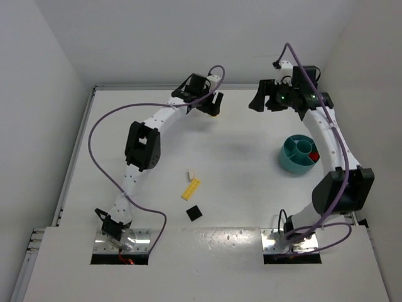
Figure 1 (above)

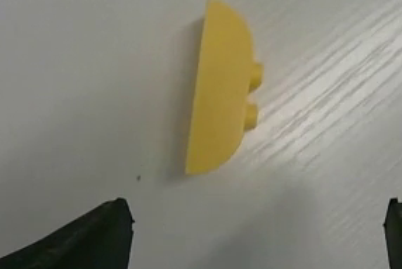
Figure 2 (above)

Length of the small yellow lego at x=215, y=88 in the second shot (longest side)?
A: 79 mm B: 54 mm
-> B
